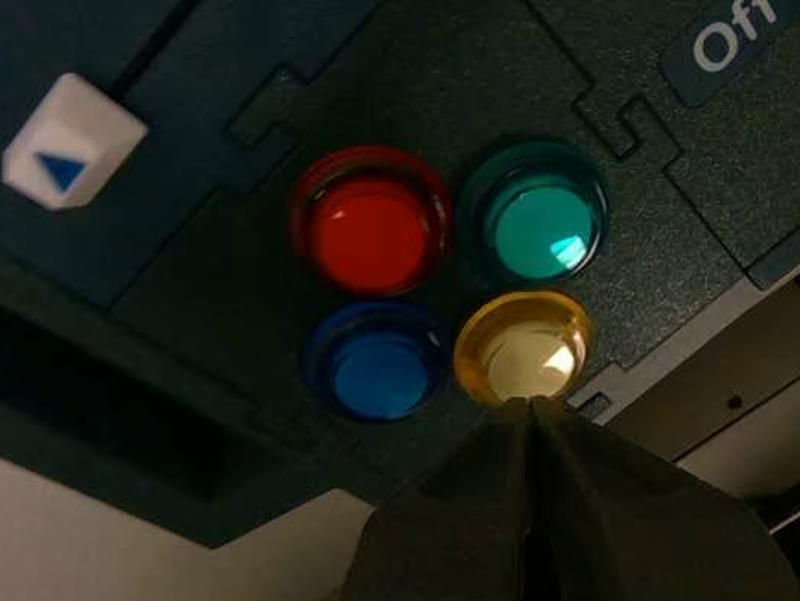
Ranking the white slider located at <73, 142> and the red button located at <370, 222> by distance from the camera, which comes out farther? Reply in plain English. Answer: I think the red button.
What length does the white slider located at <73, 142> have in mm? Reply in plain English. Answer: My estimate is 20 mm.
